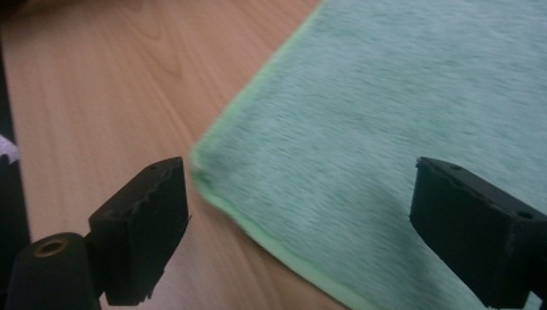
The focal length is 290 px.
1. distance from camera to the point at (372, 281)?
10.6 centimeters
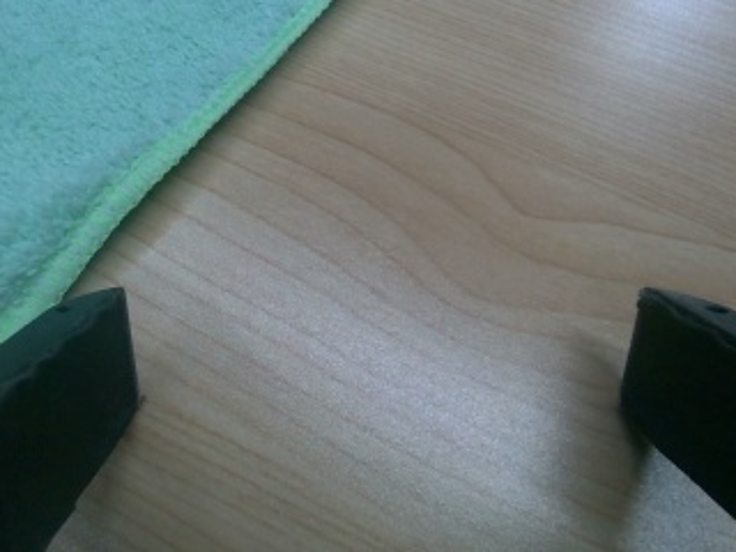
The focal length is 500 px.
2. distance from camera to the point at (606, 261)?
11.4 centimeters
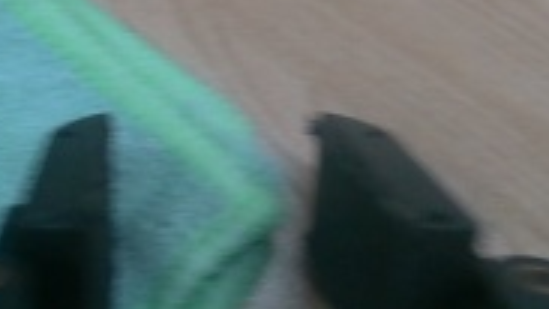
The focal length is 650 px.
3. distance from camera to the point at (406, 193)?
7.9 centimeters
